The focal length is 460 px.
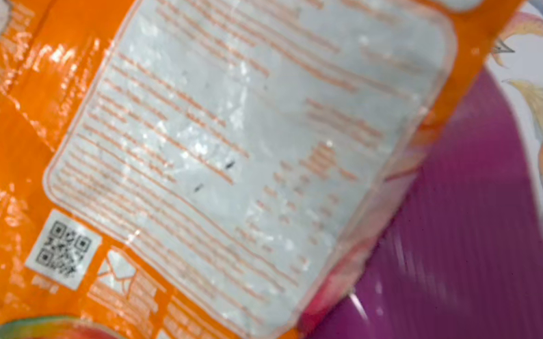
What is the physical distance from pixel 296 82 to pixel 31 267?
6.0 cm

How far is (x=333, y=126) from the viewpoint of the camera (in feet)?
0.269

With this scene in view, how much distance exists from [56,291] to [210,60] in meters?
0.051

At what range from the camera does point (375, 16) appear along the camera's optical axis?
8.0cm

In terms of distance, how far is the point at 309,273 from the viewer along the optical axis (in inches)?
3.24

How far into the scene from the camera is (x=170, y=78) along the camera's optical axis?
0.284 feet

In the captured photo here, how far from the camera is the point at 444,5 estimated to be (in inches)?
3.12

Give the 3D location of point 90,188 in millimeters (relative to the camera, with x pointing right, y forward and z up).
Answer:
(-36, 85, -3)

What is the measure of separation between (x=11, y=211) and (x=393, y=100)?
7.3 centimetres

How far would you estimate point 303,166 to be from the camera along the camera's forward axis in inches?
3.25

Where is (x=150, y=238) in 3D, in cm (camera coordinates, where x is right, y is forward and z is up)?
(-2.3, 8.4, -1.2)

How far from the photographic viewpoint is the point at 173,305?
8.2 centimetres

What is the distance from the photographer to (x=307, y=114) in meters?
0.082

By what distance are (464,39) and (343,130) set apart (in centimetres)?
2.1

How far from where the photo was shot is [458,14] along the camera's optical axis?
7.9 centimetres

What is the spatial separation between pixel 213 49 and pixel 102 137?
0.026m

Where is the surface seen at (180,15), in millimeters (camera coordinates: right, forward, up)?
(-18, 87, 27)

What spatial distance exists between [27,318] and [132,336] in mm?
21
